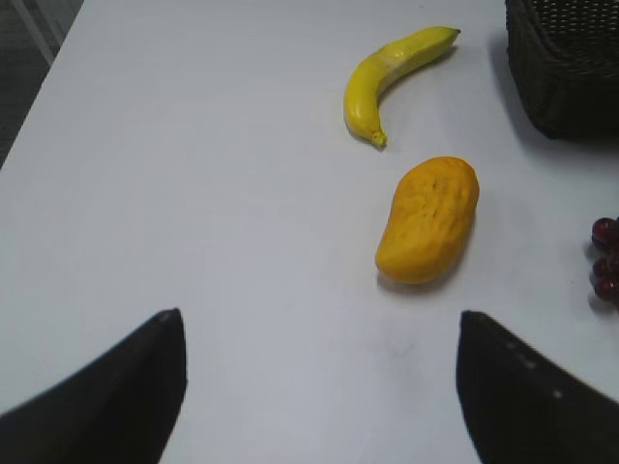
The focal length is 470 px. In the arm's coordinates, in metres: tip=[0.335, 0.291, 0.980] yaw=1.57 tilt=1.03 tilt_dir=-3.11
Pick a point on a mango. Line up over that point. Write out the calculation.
Mango: pixel (427, 220)
Going straight down, the gripper lands: below the image
Offset right in the image ~ 0.067 m
Offset up in the image ~ 0.150 m
Image right, in the arm's axes = (cos(yaw), sin(yaw)) = (cos(1.57), sin(1.57)) = (0.001, 1.000)
Image up, in the arm's axes = (-sin(yaw), cos(yaw)) = (-1.000, 0.001)
Move = offset right * image right + offset up * image up = 0.067 * (0.001, 1.000) + 0.150 * (-1.000, 0.001) = (-0.150, 0.067) m
New position = tip + move = (0.335, 0.291) + (-0.150, 0.067) = (0.185, 0.358) m
Length of the move = sqrt((-0.150)**2 + 0.067**2) = 0.164 m
Lined up to begin with (within 0.02 m)? 0.164 >= 0.02, so no
